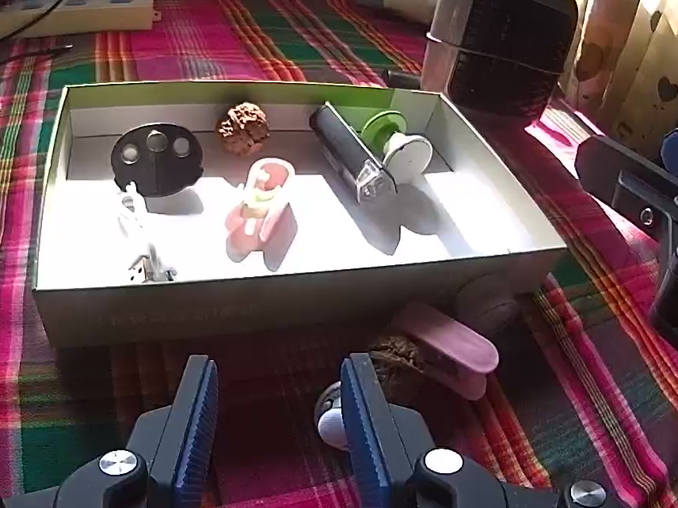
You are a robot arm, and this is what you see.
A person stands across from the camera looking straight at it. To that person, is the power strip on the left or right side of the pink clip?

right

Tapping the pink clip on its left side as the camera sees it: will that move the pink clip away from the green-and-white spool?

no

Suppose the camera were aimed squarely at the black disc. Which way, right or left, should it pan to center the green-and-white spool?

right

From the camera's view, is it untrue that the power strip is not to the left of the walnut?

yes

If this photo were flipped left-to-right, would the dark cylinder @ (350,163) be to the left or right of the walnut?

left

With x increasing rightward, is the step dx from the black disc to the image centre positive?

yes

